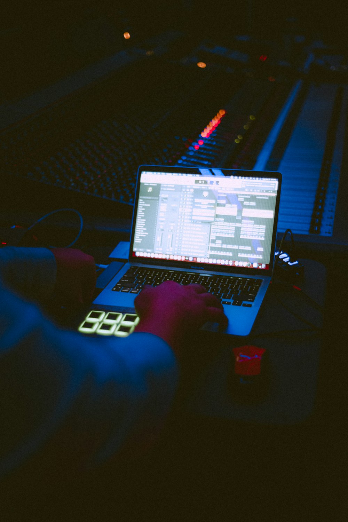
estimated width of the laptop:
33.4 cm
the laptop keyboard len:
25.5 cm
distant one of the laptop keyboard, the red object:
the laptop keyboard
the laptop distance to camera:
116.8 cm
